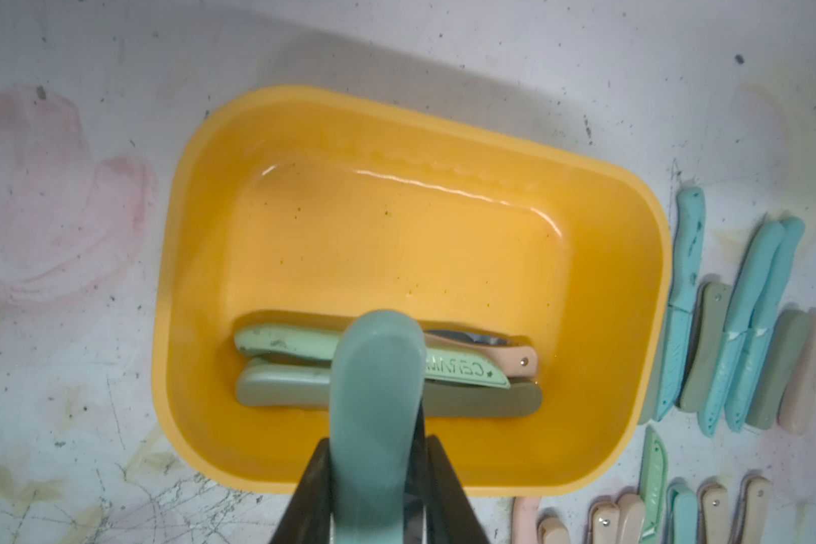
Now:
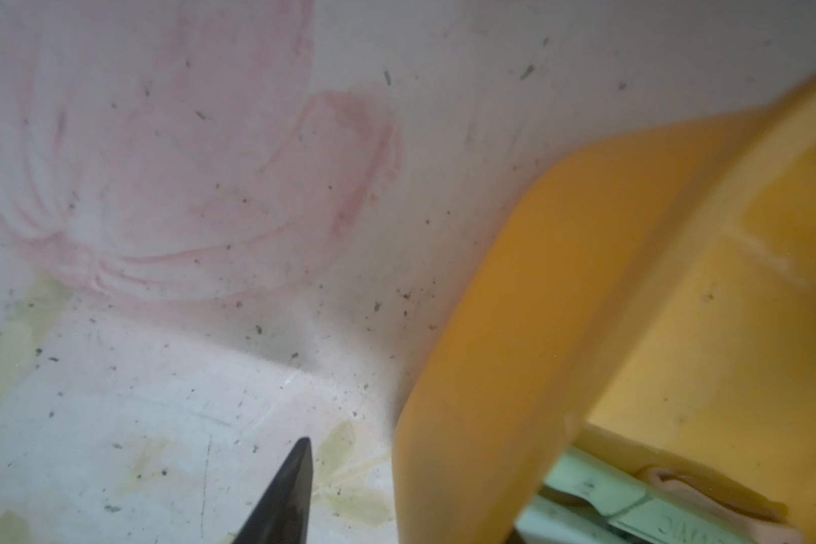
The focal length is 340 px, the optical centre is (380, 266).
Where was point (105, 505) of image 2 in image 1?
[55, 443]
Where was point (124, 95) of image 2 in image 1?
[0, 197]
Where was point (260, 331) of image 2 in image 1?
[113, 299]
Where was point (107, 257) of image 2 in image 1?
[13, 283]
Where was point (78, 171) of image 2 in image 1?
out of view
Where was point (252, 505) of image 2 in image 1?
[149, 416]
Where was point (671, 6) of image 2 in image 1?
[269, 58]
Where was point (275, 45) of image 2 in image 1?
[69, 148]
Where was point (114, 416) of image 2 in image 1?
[43, 379]
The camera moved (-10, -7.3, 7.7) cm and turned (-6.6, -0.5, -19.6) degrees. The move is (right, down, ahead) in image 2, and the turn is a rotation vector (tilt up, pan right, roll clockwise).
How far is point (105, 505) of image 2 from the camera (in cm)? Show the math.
In image 1: (55, 443)
Lens distortion: small, but non-square pixels can throw off triangulation
Depth ≈ 11.7 cm
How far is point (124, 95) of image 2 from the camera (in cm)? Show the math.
In image 1: (0, 197)
Lens distortion: small, but non-square pixels can throw off triangulation
Depth ≈ 8.7 cm
